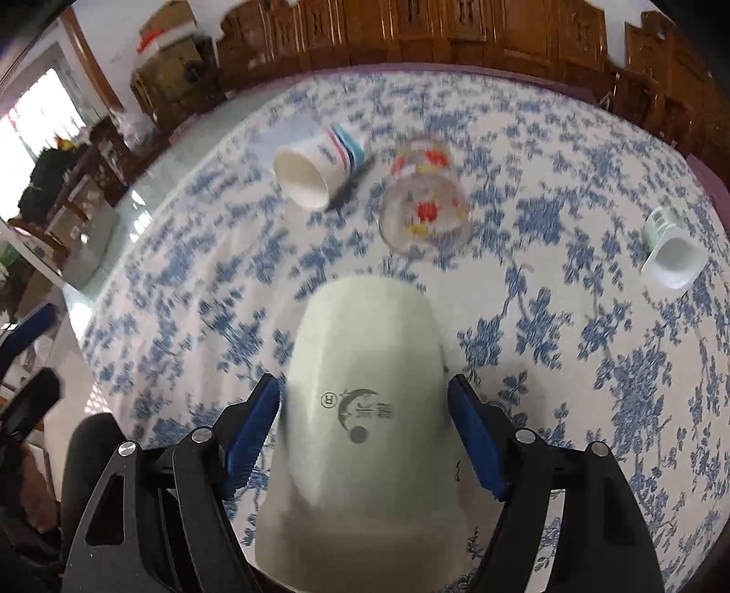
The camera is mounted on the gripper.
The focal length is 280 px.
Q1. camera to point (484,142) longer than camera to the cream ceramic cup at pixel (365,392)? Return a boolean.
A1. True

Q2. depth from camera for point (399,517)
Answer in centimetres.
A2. 7.6

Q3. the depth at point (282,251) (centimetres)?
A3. 24.5

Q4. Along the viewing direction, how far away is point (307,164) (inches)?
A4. 8.8

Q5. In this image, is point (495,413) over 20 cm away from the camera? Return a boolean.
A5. False

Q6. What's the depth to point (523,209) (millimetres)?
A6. 216

